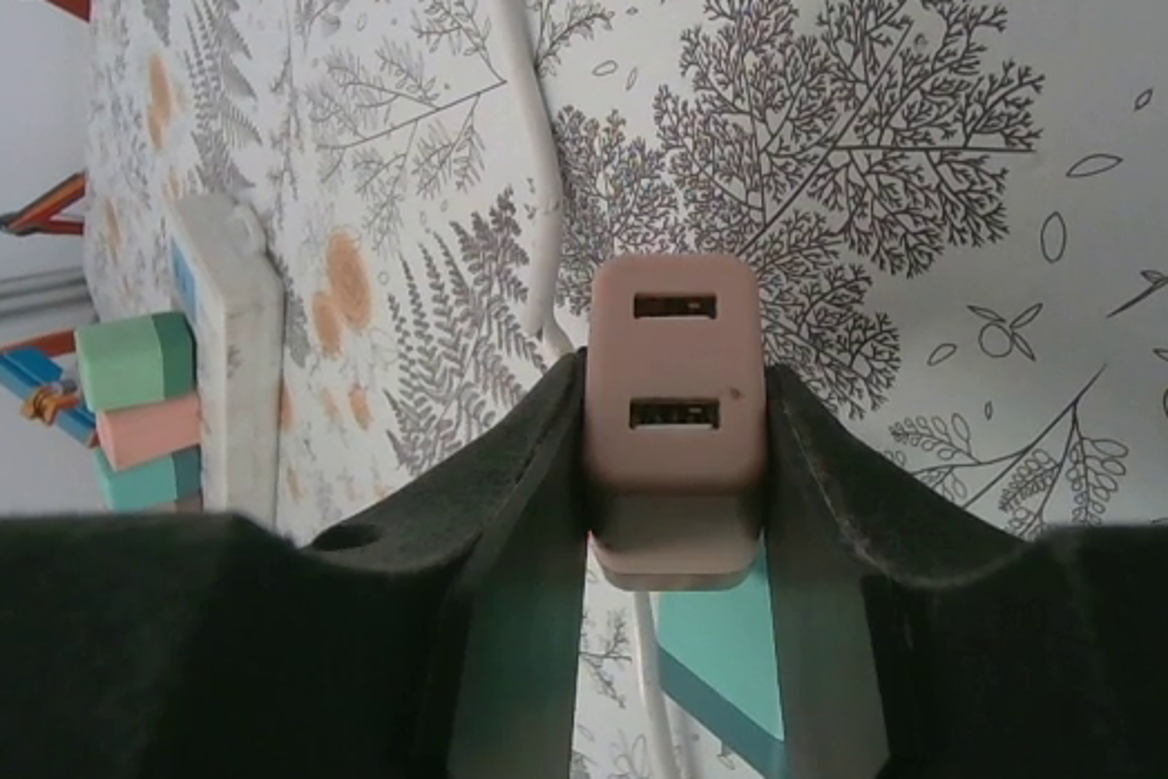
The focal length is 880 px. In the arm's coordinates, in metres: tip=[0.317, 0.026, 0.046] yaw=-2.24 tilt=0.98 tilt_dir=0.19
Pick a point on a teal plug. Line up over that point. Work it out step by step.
Teal plug: at (713, 632)
Where the gripper would land: (811, 332)
Error right in the picture: about -0.001 m
Error up in the picture: about -0.057 m
Picture right, in the arm's axes = (cos(yaw), sin(yaw)) = (cos(-2.24), sin(-2.24)) = (-0.620, -0.784)
Picture up, in the arm's axes = (-sin(yaw), cos(yaw)) = (0.784, -0.620)
Move = error right * picture right + error up * picture up = -0.001 * (-0.620, -0.784) + (-0.057) * (0.784, -0.620) = (-0.044, 0.036) m
Goal = tip + move = (0.317, 0.026) + (-0.044, 0.036) = (0.273, 0.062) m
Distance to move = sqrt((-0.044)^2 + 0.036^2) = 0.057 m
Lined up to begin with (within 0.02 m)? 0.057 >= 0.02, so no
